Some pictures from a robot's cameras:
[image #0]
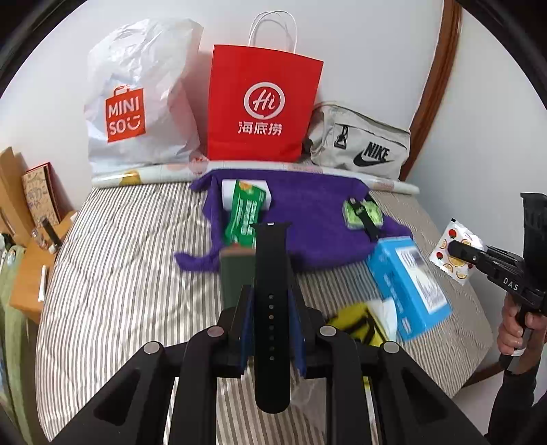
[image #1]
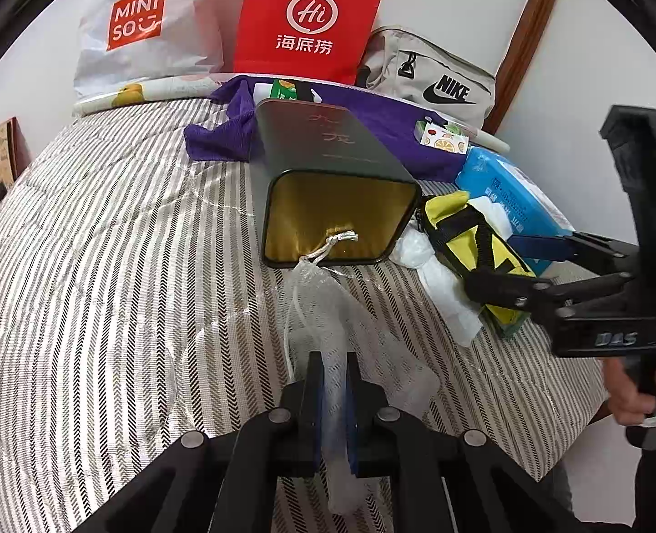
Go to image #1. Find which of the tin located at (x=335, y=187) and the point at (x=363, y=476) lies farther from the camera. The tin located at (x=335, y=187)
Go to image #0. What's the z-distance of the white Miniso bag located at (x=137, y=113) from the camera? ~0.263 m
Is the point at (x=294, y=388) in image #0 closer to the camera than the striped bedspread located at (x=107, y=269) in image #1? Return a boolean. False
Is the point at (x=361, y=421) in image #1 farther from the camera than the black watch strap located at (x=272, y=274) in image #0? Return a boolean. False
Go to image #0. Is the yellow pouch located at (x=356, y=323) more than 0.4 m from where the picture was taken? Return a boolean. False
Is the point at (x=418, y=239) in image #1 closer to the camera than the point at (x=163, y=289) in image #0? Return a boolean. True
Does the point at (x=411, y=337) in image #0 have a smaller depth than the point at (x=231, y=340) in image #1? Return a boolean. False
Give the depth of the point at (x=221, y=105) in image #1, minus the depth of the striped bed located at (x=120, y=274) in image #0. 0.080 m
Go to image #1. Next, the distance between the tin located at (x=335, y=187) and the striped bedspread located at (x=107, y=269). ~0.135 m
